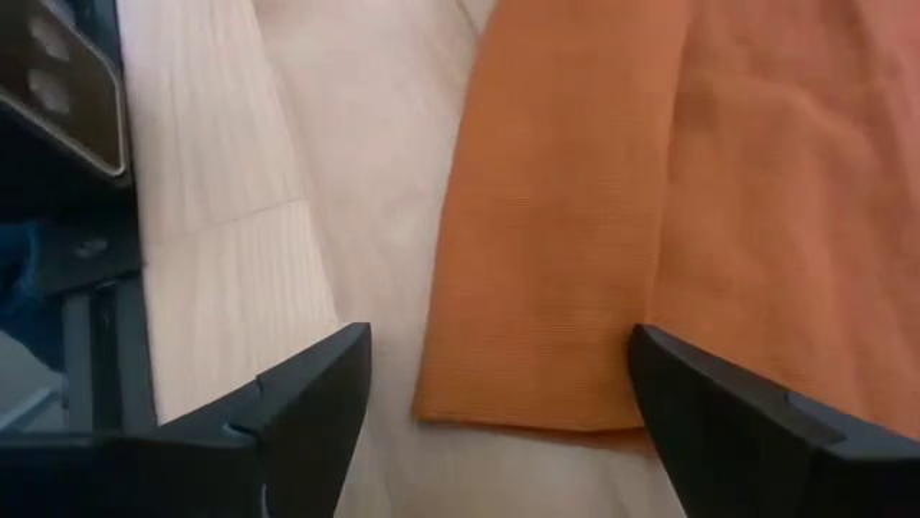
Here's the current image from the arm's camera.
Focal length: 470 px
depth from camera for the fabric at column 684, row 186
Answer in centimeters.
=> 12.9 cm
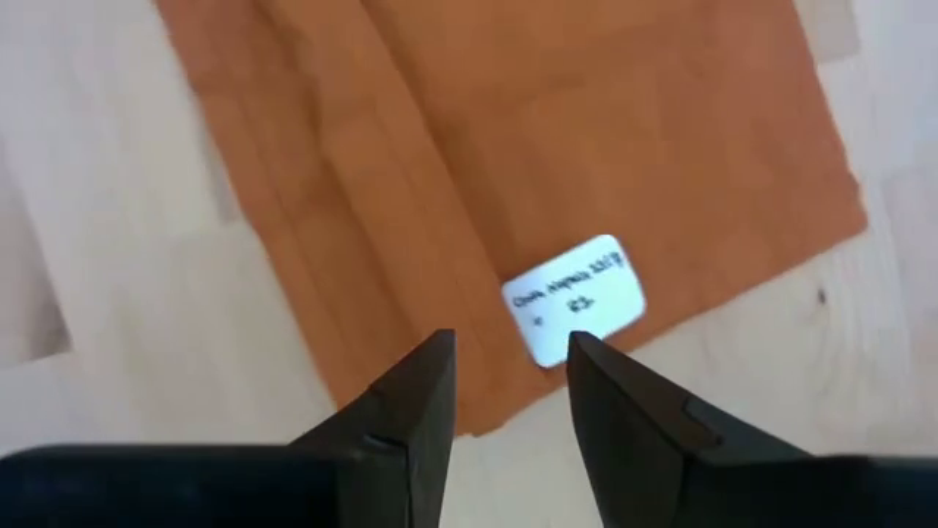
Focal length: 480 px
depth from camera for the fabric at column 455, row 134
Answer in centimeters.
=> 18.2 cm
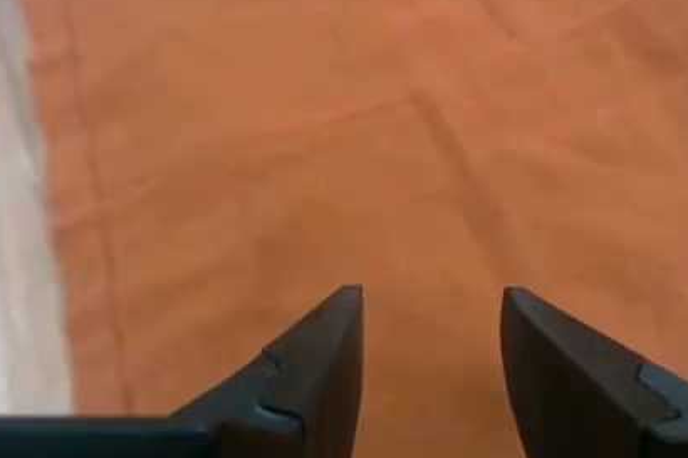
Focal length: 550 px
depth from camera for the fabric at column 440, row 103
Answer in centimeters.
=> 16.5 cm
